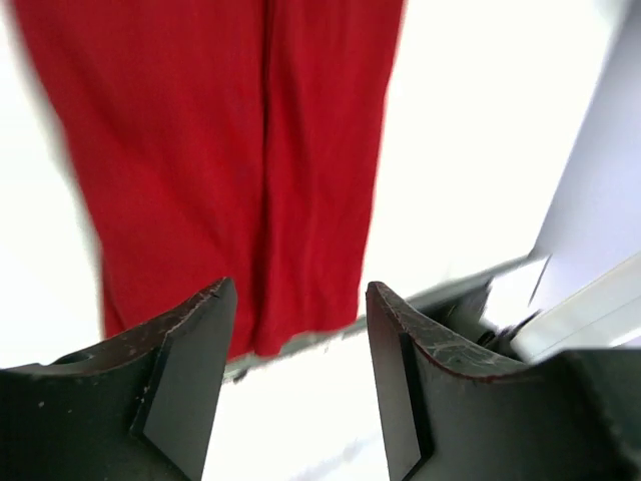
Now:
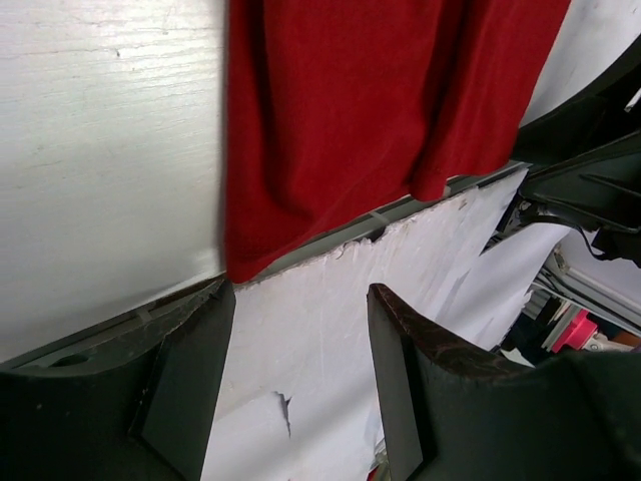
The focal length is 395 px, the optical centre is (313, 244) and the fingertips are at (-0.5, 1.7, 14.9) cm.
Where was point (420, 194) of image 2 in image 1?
[262, 350]
